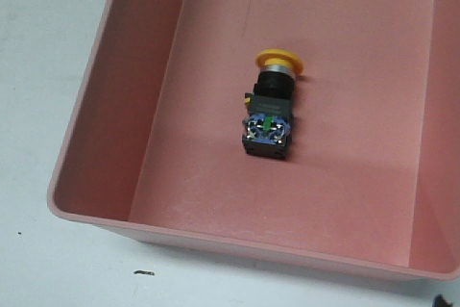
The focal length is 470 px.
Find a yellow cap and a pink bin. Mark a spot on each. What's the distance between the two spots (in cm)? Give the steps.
Yellow cap: pixel (269, 57), depth ≈ 36.5 cm
Pink bin: pixel (367, 197), depth ≈ 37.0 cm
Offset in the image plane ≈ 13.2 cm
Depth offset = 37.0 - 36.5 = 0.5 cm
Distance = √(offset in the image plane² + depth offset²) = √(13.2² + 0.5²) = 13.2 cm
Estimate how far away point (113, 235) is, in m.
0.36
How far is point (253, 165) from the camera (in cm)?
37.6
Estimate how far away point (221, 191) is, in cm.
37.0
